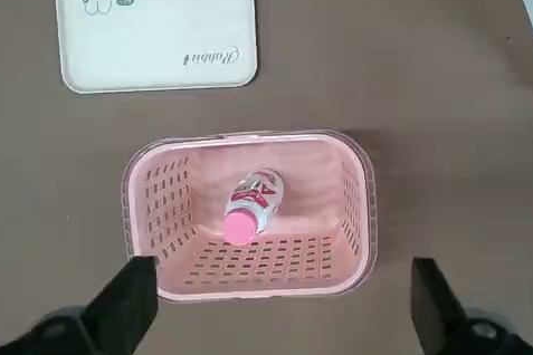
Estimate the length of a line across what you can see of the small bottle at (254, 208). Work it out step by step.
Physical size ≈ 5.2 cm
Edges: (231, 197), (270, 216)
Size in pixels = √((270 - 231)² + (216 - 197)²) = 43 px
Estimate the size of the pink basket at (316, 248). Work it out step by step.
Physical size ≈ 29.4 cm
Edges: (126, 221), (374, 209)
Size in pixels = √((374 - 126)² + (221 - 209)²) = 248 px
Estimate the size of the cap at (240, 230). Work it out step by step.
Physical size ≈ 3.9 cm
Edges: (240, 209), (240, 245)
Size in pixels = 245 - 209 = 36 px
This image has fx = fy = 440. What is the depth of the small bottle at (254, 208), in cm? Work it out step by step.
Distance from the camera = focal length · physical size / size in pixels = 440 · 5.2 / 43 = 53.2 cm
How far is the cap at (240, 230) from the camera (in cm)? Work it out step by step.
Distance from the camera = focal length · physical size / size in pixels = 440 · 3.9 / 36 = 47.7 cm
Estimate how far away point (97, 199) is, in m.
0.69
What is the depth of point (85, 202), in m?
0.69
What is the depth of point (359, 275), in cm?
50.8
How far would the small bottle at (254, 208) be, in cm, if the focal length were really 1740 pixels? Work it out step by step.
Distance from the camera = focal length · physical size / size in pixels = 1740 · 5.2 / 43 = 210.4 cm
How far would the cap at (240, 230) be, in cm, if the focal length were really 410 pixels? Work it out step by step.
Distance from the camera = focal length · physical size / size in pixels = 410 · 3.9 / 36 = 44.4 cm
